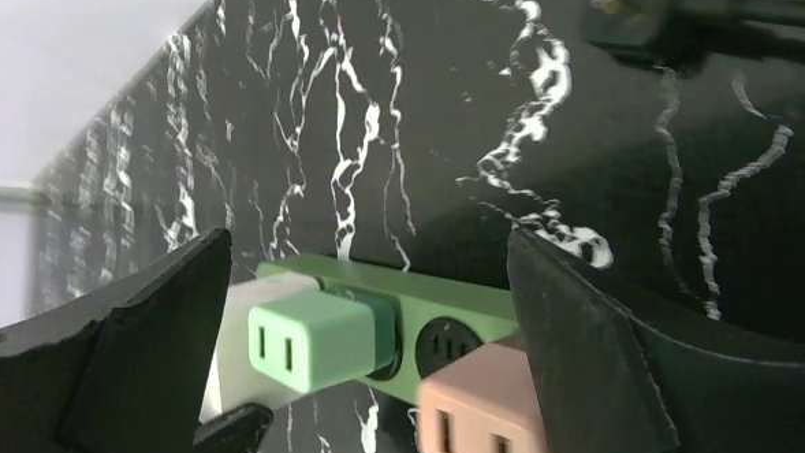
Query: Is the white plug seen at (x=235, y=385) within the 200mm mark from the gripper's fingertips when measured in a straight line? Write 1 for yes and 0 for no.
Result: 1
Query: Can you tell me which way the gripper should slide sideways to line up with the mint green plug seen at (x=315, y=341)?
Result: left
Query: Which way, right or left, must a person slide the long green power strip in this image to put it in line with the gripper?
Result: left
Query: Which direction in the image, down or up, should the long green power strip be moved toward the white plug seen at (x=235, y=385)?
Result: down
